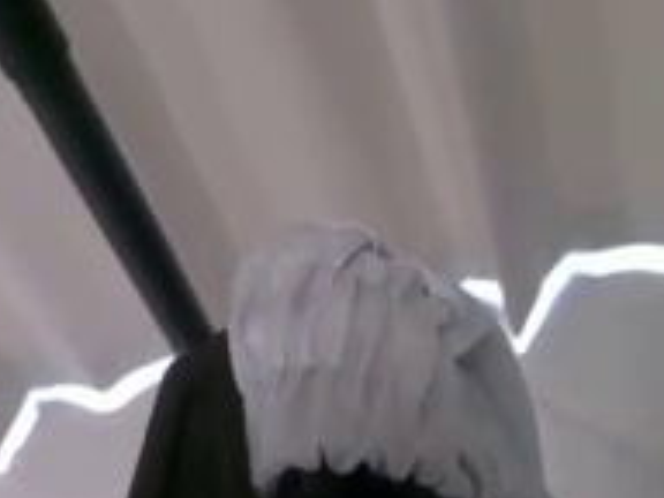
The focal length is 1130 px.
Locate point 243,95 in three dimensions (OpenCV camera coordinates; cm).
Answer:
(-10.1, -16.7, 127.4)

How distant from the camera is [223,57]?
123.0cm

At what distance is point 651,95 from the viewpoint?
136.0 cm

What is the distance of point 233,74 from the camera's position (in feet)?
4.107

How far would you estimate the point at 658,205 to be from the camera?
1.500 metres

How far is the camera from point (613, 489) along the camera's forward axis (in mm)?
1388

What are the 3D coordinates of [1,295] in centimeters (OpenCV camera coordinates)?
(-43.7, 6.1, 144.7)

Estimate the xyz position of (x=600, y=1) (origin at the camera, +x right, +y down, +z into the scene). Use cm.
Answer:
(27.0, -25.0, 125.8)

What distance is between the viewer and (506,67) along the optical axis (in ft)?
4.264

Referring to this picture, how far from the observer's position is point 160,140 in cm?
129.5

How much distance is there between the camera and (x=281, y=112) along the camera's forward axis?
1.299m

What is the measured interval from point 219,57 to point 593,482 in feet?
2.225

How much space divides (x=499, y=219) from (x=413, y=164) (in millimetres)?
141

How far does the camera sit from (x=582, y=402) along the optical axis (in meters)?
1.474
